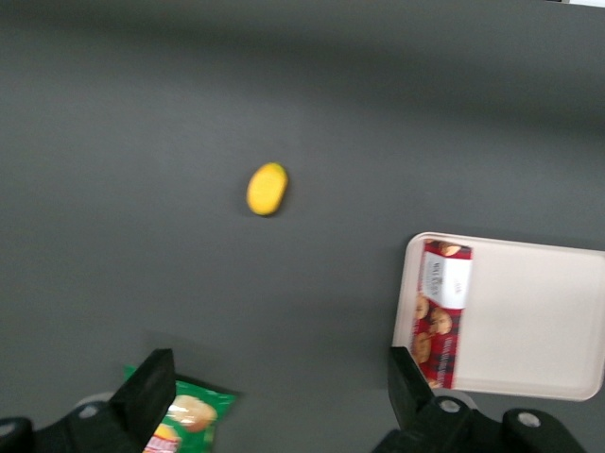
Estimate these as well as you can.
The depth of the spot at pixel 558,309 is 25 inches.
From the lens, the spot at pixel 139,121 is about 23 inches away.
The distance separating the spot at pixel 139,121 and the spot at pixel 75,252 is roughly 9 inches.
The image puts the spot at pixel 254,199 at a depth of 22 inches.
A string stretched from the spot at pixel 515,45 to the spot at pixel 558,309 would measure 18 inches.
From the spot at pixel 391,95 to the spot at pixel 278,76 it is 7 inches.
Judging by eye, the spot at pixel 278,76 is 23 inches from the camera.
